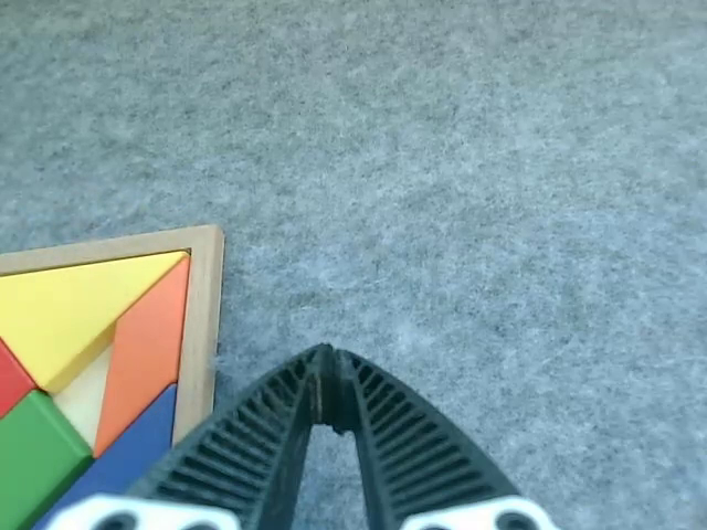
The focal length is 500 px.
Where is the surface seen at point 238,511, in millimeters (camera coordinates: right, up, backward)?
(-20, -39, -79)

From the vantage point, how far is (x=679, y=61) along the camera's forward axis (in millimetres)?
216

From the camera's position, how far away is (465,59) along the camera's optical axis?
0.767ft

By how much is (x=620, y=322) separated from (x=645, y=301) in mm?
12

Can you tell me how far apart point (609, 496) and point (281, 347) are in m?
0.11

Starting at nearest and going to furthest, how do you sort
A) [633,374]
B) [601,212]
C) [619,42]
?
[633,374] → [601,212] → [619,42]

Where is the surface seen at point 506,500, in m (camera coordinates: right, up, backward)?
(0.022, -0.037, -0.078)

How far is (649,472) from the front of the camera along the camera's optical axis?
0.476 ft

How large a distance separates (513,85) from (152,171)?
0.548ft

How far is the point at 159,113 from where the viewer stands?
24.7 centimetres

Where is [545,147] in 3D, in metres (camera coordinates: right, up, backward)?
(0.072, 0.048, -0.204)

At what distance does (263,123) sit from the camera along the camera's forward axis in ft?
0.77

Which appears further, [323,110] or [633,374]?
[323,110]

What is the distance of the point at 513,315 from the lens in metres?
0.17

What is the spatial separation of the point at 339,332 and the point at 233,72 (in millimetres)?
154

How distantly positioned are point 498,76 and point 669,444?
16.2 centimetres

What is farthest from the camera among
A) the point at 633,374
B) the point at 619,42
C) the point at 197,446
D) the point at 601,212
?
the point at 619,42

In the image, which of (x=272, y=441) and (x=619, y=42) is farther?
(x=619, y=42)

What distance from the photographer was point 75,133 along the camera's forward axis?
9.78 inches

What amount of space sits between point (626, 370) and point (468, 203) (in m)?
0.08

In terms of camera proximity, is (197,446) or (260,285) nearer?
(197,446)

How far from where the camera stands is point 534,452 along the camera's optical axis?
0.15m

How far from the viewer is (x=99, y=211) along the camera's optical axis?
0.22 m
